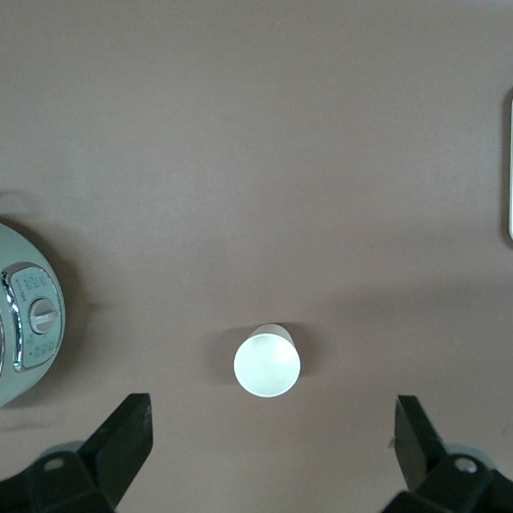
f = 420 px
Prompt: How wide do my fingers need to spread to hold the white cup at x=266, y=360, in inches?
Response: About 3.0 in.

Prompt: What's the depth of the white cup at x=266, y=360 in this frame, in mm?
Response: About 482 mm.

